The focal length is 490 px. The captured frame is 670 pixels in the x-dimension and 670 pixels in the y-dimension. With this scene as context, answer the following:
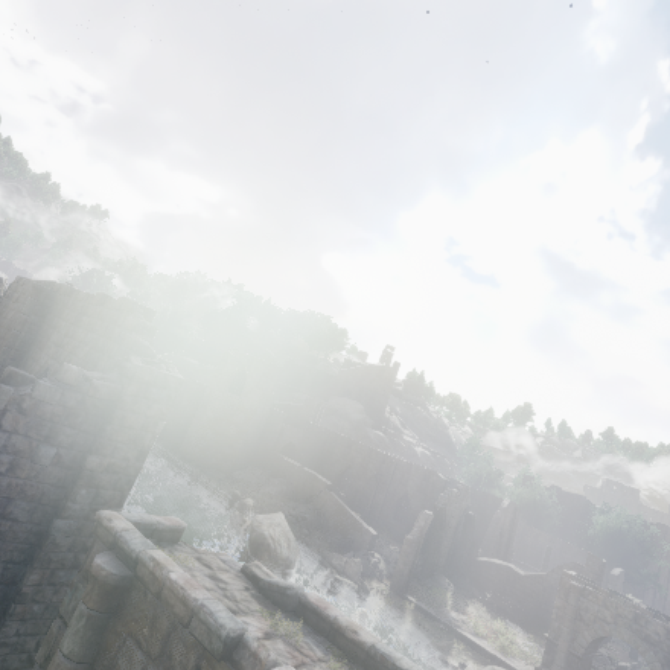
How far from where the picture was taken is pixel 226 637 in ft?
19.9

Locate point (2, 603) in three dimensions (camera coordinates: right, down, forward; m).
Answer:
(-7.05, 5.65, 11.05)

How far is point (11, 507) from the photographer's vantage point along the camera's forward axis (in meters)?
10.8

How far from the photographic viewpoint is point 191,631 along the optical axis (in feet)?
21.1

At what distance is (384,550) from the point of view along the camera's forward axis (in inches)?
1706

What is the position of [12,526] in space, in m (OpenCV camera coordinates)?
(-6.85, 4.02, 10.92)

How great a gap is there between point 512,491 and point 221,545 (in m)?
51.1

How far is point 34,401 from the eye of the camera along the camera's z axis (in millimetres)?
10764

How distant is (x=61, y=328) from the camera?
56.4ft

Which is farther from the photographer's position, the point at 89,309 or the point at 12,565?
the point at 89,309

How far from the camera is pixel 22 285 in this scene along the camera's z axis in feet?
75.2

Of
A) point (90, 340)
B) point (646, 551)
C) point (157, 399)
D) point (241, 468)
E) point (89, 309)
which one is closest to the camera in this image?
point (157, 399)

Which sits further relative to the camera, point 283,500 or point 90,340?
point 283,500

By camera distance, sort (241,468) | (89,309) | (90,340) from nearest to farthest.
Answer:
1. (90,340)
2. (89,309)
3. (241,468)

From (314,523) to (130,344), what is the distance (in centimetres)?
3422

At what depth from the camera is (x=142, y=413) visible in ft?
39.6

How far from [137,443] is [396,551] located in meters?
37.4

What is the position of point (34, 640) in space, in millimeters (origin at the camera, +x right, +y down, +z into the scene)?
(-6507, 6557, 11349)

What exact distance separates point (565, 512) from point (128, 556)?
3412 inches

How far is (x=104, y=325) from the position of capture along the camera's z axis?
1471 cm

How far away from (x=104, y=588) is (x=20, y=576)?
552 centimetres

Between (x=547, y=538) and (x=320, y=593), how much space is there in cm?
4314

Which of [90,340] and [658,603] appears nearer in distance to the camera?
[90,340]
